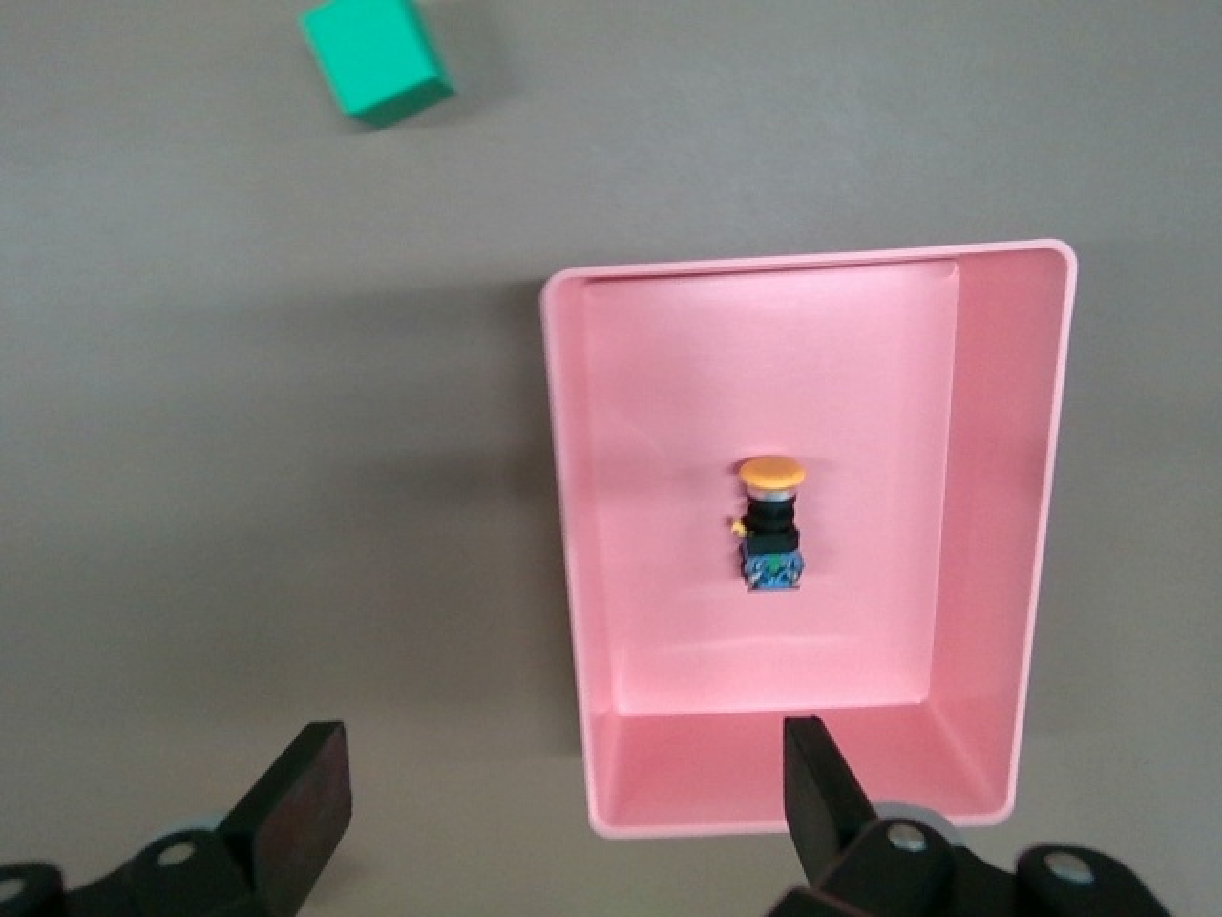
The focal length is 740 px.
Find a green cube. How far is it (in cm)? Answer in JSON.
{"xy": [379, 62], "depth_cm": 35.8}
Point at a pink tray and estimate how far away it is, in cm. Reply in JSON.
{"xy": [902, 371], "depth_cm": 44.4}
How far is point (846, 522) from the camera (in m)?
0.475
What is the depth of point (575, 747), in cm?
53.4
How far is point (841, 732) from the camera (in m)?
0.493
